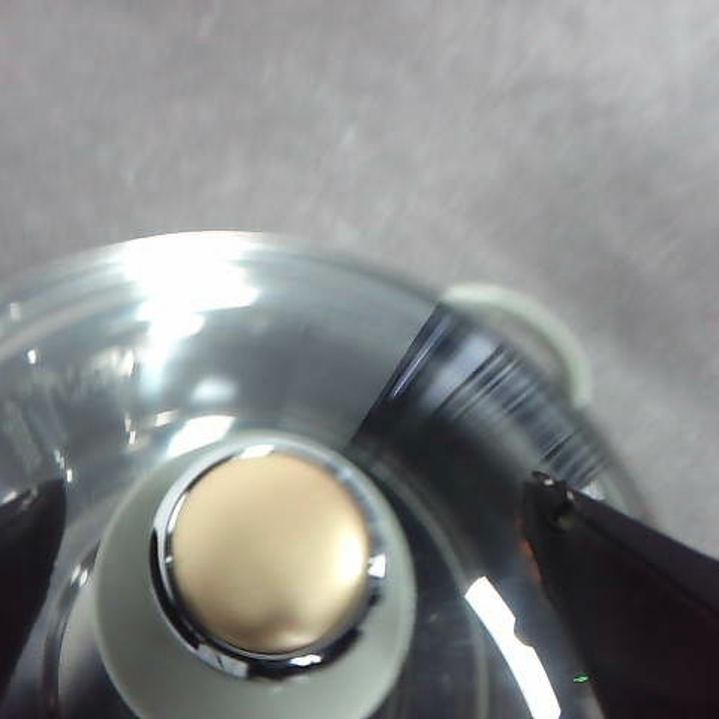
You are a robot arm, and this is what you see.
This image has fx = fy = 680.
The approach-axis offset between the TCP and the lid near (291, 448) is 1.8 centimetres.
